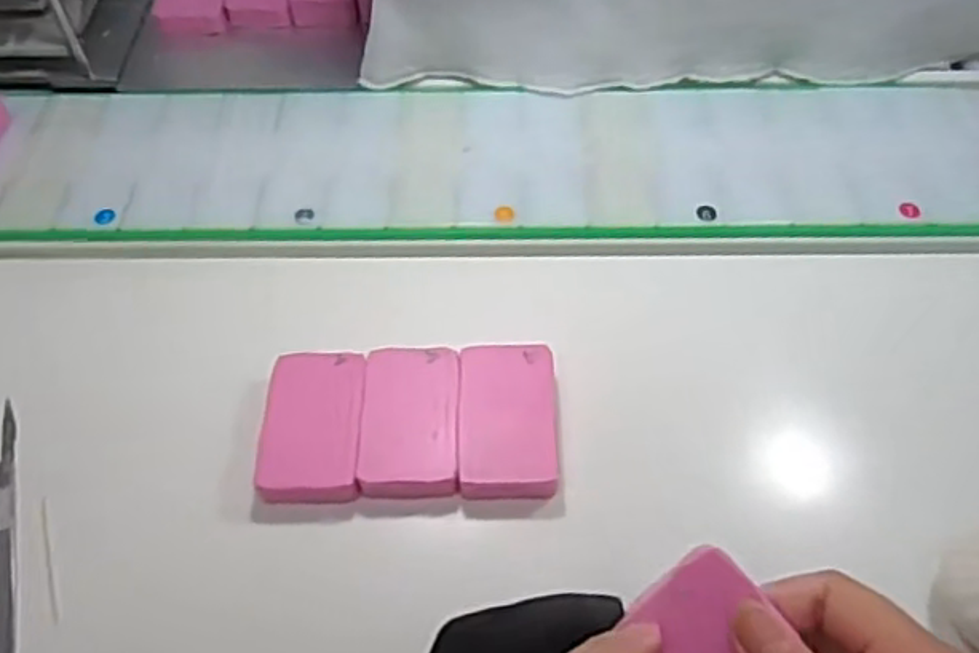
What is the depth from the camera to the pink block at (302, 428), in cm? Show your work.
Opposite edges: (308, 353), (308, 504)
Physical size parallel to the image plane ≈ 7.2 cm
Size in pixels = 504 - 353 = 151 px
Focal length ≈ 910 px
Depth = focal length * physical size / size in pixels = 910 * 7.2 / 151 = 43.4 cm
